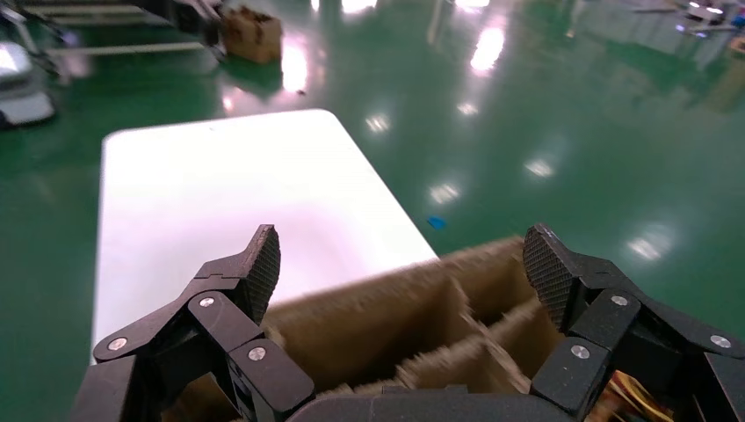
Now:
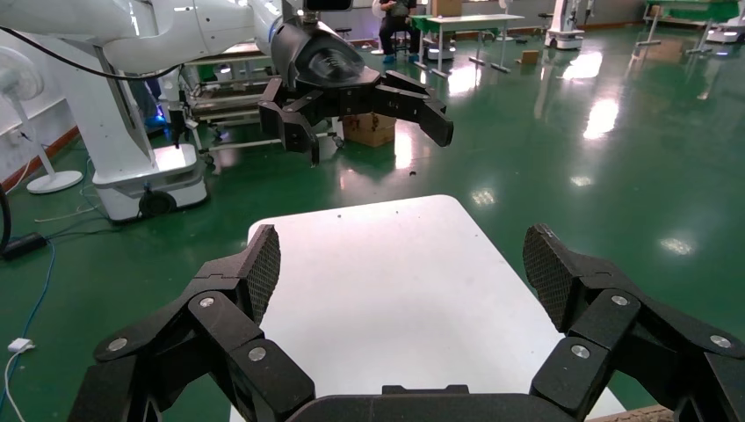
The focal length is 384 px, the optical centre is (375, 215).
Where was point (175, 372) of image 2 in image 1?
on the gripper
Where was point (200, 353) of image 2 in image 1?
on the gripper
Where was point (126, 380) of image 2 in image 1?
on the gripper
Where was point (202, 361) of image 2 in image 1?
on the gripper
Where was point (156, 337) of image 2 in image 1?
on the gripper
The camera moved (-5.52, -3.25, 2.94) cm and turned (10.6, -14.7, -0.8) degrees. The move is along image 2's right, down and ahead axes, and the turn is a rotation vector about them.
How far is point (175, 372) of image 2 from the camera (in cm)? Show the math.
Match in image 1: it moves with the camera, so can't triangulate
Estimated depth: about 9.4 cm
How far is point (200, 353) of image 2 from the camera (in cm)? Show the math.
Match in image 1: it moves with the camera, so can't triangulate
Estimated depth: about 9.8 cm
